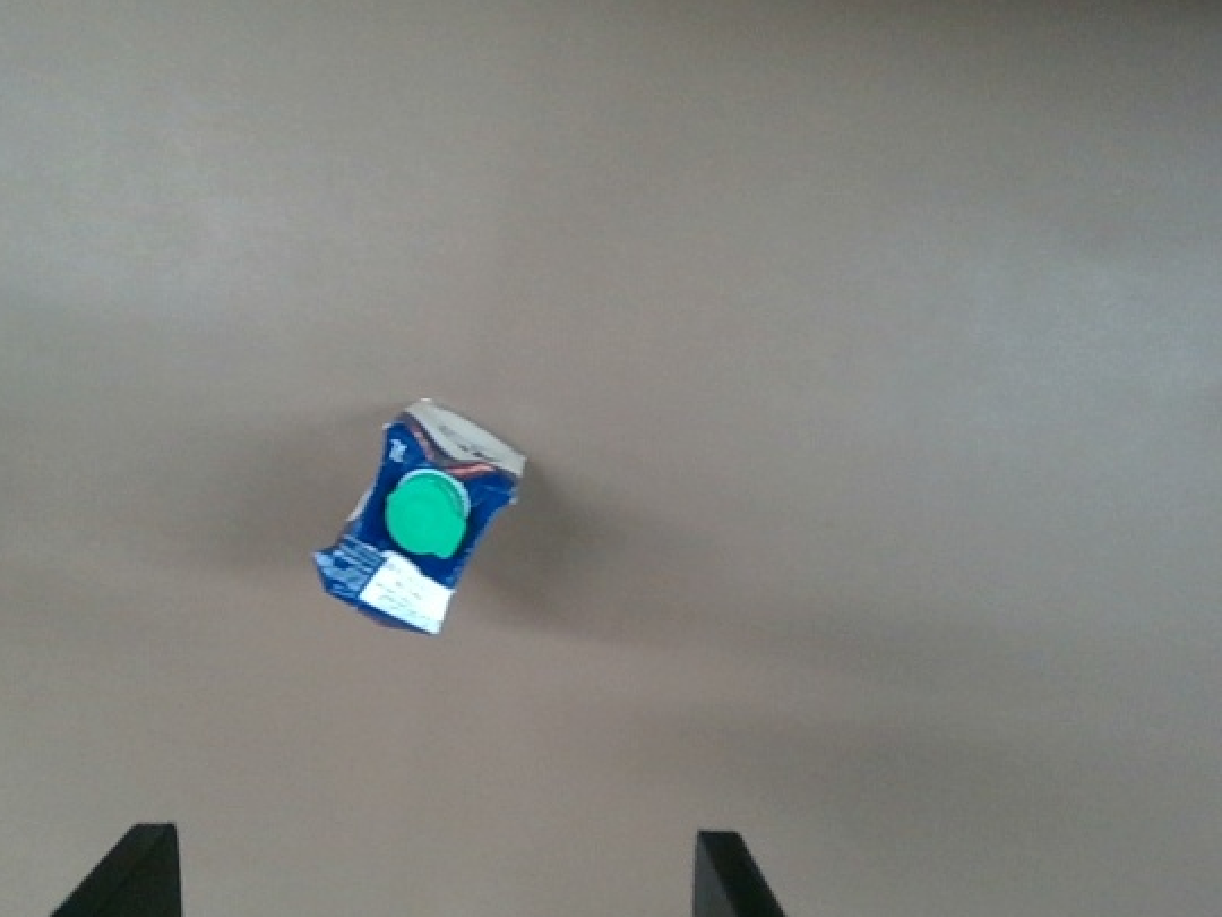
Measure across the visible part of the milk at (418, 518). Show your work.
Physical span ≈ 5.1 cm
Edge pixels: (369, 490), (473, 549)
Span in pixels = √((473 - 369)² + (549 - 490)²) = 120 px
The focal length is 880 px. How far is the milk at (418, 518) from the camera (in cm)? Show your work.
Depth = focal length · physical span / span in pixels = 880 · 5.1 / 120 = 37.4 cm
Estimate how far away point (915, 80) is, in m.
0.499
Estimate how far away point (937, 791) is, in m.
0.575
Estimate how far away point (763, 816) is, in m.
0.584
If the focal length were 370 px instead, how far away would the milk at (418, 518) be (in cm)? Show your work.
Depth = focal length · physical span / span in pixels = 370 · 5.1 / 120 = 15.7 cm
